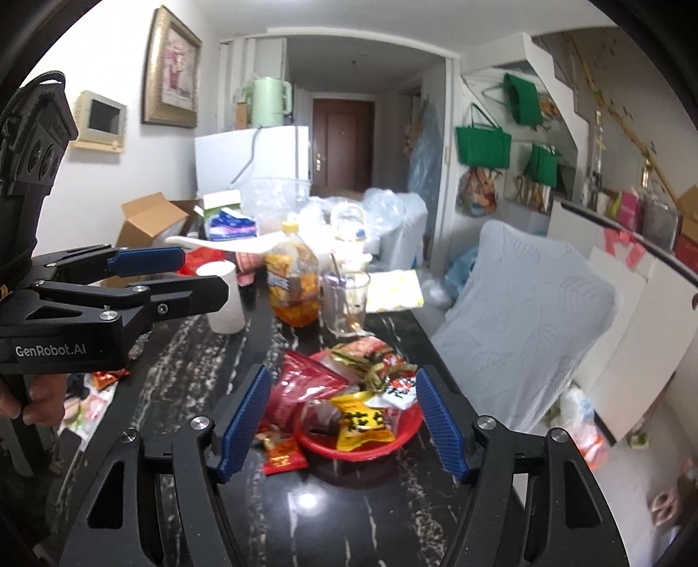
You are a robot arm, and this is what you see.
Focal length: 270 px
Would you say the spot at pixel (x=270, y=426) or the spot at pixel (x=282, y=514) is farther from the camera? The farther one is the spot at pixel (x=270, y=426).
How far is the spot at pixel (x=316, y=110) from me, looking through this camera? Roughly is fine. 316 cm, roughly.
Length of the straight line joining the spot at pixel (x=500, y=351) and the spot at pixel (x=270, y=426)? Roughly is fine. I'd say 52 cm.
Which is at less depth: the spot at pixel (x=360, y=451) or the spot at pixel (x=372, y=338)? The nearer one is the spot at pixel (x=360, y=451).
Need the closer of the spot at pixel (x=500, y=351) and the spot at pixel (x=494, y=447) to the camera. It's the spot at pixel (x=494, y=447).
